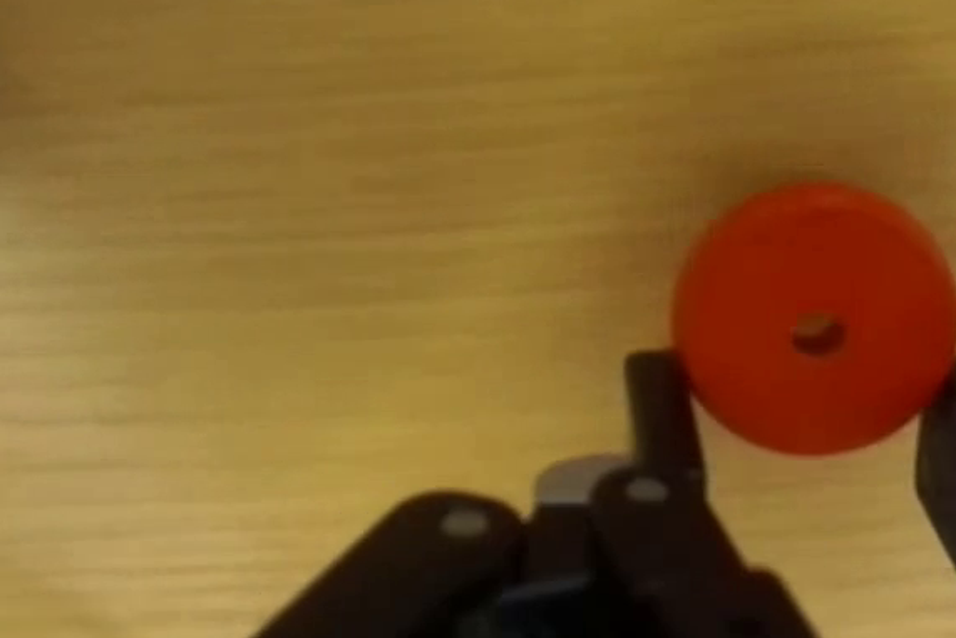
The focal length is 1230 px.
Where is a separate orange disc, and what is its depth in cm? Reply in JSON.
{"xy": [817, 312], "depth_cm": 15.8}
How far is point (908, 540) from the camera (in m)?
0.194
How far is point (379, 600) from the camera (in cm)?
10.7
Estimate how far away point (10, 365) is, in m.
0.182
